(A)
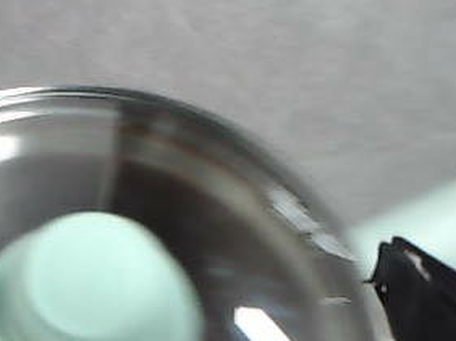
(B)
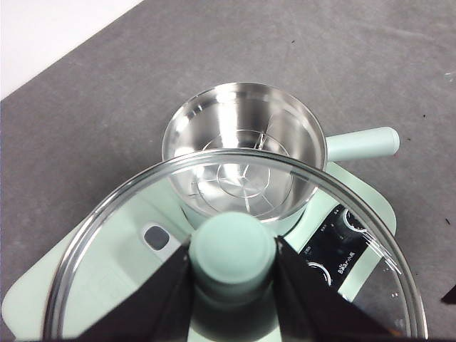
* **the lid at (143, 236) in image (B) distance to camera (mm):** 290
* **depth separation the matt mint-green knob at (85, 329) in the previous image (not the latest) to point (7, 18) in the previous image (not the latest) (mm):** 274
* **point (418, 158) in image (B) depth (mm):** 459
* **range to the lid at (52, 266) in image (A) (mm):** 140
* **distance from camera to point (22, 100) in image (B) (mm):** 519
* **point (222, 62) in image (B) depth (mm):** 547
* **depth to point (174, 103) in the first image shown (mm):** 216
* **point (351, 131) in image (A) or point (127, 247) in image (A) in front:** point (127, 247) in image (A)
